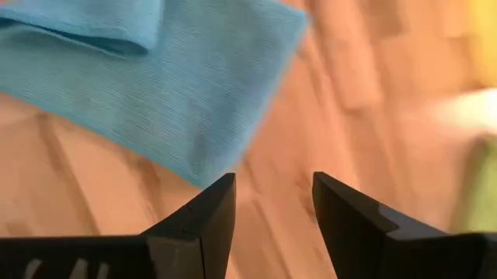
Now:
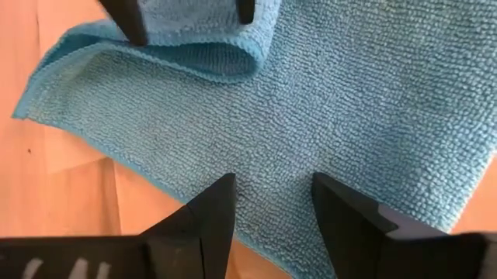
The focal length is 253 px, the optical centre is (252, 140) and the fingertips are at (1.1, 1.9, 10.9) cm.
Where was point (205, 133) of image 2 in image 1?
[118, 93]
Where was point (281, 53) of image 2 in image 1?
[165, 40]
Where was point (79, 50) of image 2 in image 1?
[7, 30]
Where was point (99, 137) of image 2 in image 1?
[32, 95]
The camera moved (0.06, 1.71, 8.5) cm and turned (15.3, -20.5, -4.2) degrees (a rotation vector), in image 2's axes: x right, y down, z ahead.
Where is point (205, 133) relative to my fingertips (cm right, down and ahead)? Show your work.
In image 1: (118, 93)
Lens distortion: small
Without the rotation = (118, 93) rotated by (-15.3, 20.5, 4.2) degrees = (221, 158)
Disparity in y = 158 - 133 = 25 px
Pixels from centre = 158 - 140 = 18 px
Depth = (focal length × move down - pixels from centre × move ahead) / disparity = (253 × 1.71 - 18 × 8.5) / 25 = (432.63 - 153) / 25 = 279.63 / 25 = 11.2 cm
Right of the camera = (x - centre x) × depth / focal length = (205 - 252) × 11.2 / 253 = -2.1 cm
Down from the camera = (y - centre y) × depth / focal length = (133 - 140) × 11.2 / 253 = -0.3 cm
Offset = (right, down, depth) - fingertips = (-2.1, -0.3, 11.2) - (1.1, 1.9, 10.9) = (-3.2, -2.2, 0.3) cm
Would the fingertips close on that exact spot? no
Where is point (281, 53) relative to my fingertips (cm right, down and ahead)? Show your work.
In image 1: (165, 40)
Lens distortion: small
Without the rotation = (165, 40) rotated by (-15.3, 20.5, 4.2) degrees = (266, 113)
Disparity in y = 113 - 53 = 60 px
Pixels from centre = 113 - 140 = -27 px
Depth = (focal length × move down - pixels from centre × move ahead) / disparity = (253 × 1.71 - (-27) × 8.5) / 60 = (432.63 - (-229.5)) / 60 = 662.13 / 60 = 11.0 cm
Right of the camera = (x - centre x) × depth / focal length = (281 - 252) × 11.0 / 253 = 1.3 cm
Down from the camera = (y - centre y) × depth / focal length = (53 - 140) × 11.0 / 253 = -3.8 cm
Offset = (right, down, depth) - fingertips = (1.3, -3.8, 11.0) - (1.1, 1.9, 10.9) = (0.2, -5.7, 0.1) cm
Would the fingertips close on that exact spot? no
